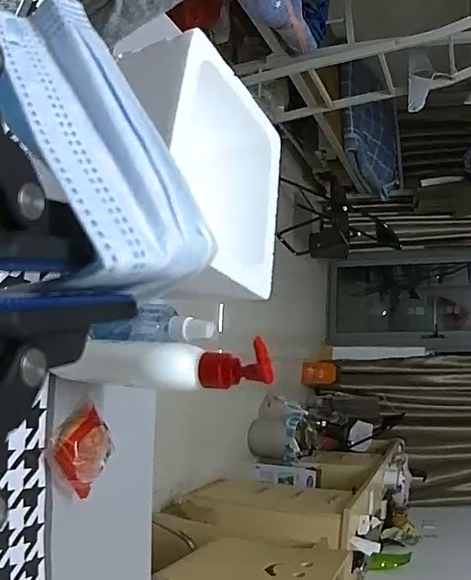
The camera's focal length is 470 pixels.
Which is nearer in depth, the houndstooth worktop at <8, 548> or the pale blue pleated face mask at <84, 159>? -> pale blue pleated face mask
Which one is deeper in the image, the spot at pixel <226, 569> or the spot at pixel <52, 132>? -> spot at pixel <226, 569>
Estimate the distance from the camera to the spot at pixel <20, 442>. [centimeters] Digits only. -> 35.1
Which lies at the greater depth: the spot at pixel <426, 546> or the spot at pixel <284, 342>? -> spot at pixel <284, 342>
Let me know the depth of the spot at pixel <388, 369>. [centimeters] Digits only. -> 353.8
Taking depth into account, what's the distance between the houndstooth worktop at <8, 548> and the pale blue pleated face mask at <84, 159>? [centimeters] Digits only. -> 37.2
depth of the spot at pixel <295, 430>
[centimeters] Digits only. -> 245.9
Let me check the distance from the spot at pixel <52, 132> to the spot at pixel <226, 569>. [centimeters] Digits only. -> 121.1
